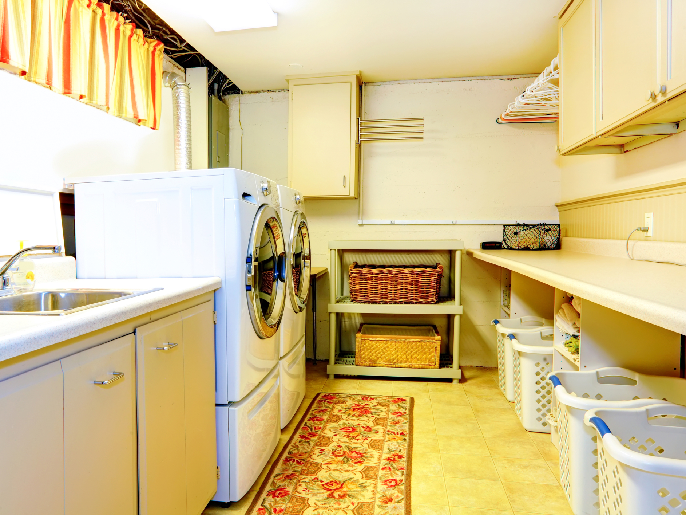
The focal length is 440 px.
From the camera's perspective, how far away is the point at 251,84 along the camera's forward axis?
3.55 m

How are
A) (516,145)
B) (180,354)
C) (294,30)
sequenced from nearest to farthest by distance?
1. (180,354)
2. (294,30)
3. (516,145)

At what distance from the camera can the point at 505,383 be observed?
9.42ft

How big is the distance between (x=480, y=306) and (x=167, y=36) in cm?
300

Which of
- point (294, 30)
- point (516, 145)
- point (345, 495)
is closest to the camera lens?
point (345, 495)

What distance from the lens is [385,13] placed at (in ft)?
7.93

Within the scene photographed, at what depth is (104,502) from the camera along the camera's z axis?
99 cm

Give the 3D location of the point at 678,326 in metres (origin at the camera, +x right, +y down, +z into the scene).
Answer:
(0.60, 0.12, 0.80)

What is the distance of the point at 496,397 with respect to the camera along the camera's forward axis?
2.88 meters

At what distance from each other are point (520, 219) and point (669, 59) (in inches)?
81.2

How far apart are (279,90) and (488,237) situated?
83.4 inches

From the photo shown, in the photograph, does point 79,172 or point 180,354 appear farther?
point 79,172

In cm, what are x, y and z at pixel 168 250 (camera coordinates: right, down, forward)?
(-67, -3, 166)

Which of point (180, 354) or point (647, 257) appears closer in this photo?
point (180, 354)

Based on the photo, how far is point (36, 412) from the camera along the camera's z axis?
802 mm

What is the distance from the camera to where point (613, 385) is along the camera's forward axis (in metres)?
1.73

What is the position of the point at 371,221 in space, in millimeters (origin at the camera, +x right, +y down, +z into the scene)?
(228, -293, 3621)

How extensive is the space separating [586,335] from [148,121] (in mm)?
2482

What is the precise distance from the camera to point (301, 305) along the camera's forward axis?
2521mm

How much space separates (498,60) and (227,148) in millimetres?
2228

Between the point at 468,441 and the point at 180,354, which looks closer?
the point at 180,354

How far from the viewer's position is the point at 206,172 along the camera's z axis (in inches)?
64.0

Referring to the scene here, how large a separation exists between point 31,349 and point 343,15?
2.31 metres
